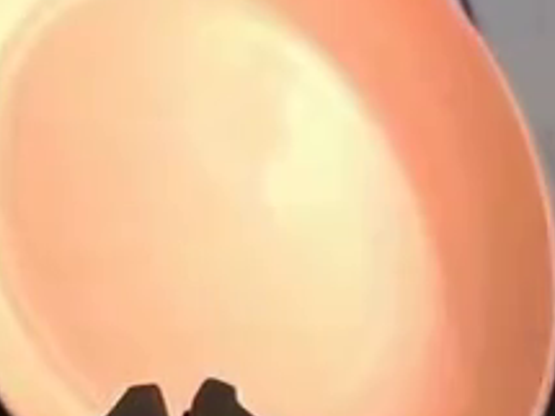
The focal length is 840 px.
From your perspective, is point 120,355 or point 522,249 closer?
point 120,355

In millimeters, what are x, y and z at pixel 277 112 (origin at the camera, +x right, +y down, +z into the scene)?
(-2, -35, 322)

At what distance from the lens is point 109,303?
0.253 m

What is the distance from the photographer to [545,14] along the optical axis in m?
2.152

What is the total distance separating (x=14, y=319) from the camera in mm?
218

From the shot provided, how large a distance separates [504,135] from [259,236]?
11.3 cm

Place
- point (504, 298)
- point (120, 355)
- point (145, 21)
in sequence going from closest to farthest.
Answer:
point (120, 355) < point (145, 21) < point (504, 298)

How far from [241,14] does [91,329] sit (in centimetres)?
14.1

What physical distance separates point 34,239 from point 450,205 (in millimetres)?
172

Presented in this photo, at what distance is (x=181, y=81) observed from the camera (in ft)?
0.984

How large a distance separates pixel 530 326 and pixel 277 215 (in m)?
0.102

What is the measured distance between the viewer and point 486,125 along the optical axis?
0.352 m

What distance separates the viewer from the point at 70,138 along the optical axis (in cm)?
26.4

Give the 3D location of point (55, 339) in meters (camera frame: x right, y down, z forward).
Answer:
(-0.063, 0.037, 0.233)

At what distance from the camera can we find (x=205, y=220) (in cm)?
28.6

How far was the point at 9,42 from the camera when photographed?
254 mm

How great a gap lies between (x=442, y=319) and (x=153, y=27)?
0.151m

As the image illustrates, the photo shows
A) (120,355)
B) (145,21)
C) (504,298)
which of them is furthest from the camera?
(504,298)

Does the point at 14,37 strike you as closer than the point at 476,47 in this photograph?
Yes

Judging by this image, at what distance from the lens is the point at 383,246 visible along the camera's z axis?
329 mm

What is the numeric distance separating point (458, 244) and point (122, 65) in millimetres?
147

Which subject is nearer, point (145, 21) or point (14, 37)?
point (14, 37)

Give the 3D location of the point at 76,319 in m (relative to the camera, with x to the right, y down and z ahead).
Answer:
(-0.060, 0.033, 0.243)
